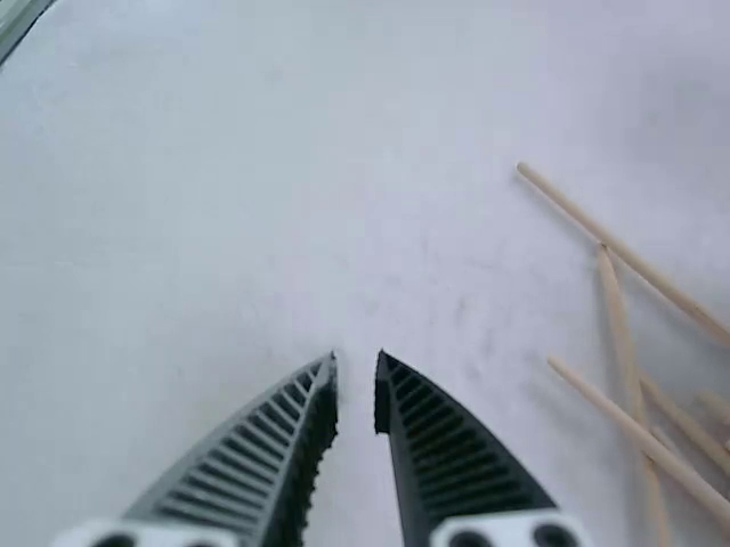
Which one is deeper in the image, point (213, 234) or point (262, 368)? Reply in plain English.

Between point (262, 368) and point (213, 234), the one lying at greater depth is point (213, 234).

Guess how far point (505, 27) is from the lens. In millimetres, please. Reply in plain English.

The picture puts point (505, 27) at a depth of 272 millimeters.

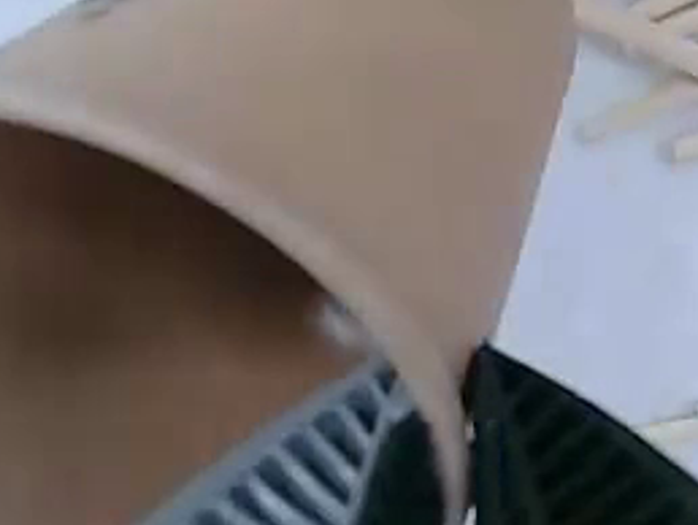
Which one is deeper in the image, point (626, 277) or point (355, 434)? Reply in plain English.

Between point (355, 434) and point (626, 277), the one lying at greater depth is point (626, 277).

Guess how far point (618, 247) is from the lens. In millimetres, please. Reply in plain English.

The picture puts point (618, 247) at a depth of 244 millimeters.

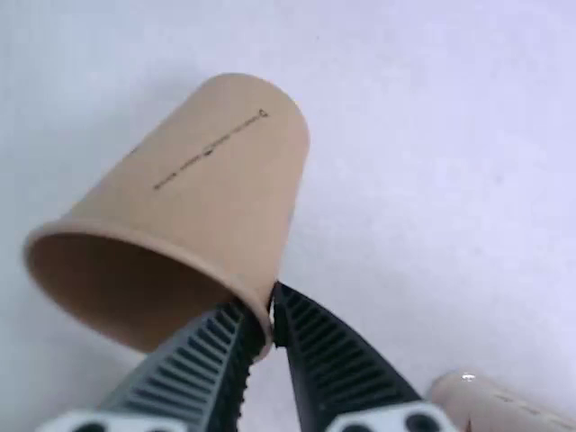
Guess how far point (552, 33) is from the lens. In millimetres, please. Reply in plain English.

The picture puts point (552, 33) at a depth of 206 millimeters.

